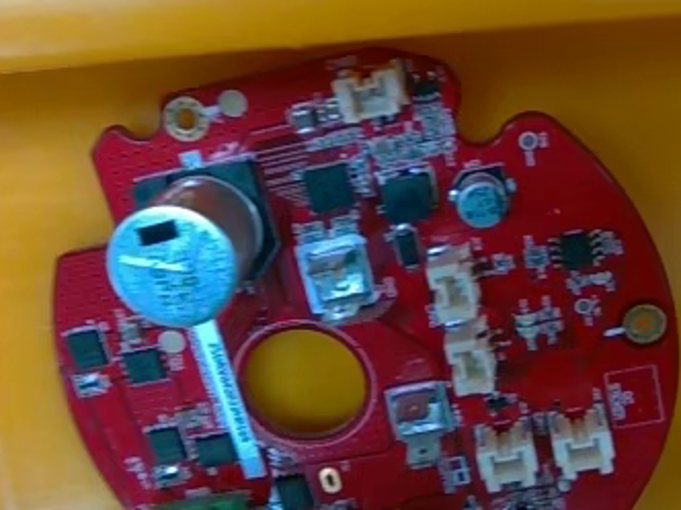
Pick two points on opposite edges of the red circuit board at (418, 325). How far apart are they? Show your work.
Real span ≈ 9.0 cm
Endpoints: (62, 369), (669, 294)
Span in the image = √((669 - 62)² + (369 - 294)²) = 612 px
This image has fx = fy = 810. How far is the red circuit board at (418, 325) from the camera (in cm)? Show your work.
Distance from the camera = focal length × real span / span in the image = 810 × 9.0 / 612 = 11.9 cm
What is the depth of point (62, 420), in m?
0.125
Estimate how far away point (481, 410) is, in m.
0.119
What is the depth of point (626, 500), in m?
0.123
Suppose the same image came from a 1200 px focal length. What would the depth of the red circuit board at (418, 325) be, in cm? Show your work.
Distance from the camera = focal length × real span / span in the image = 1200 × 9.0 / 612 = 17.6 cm
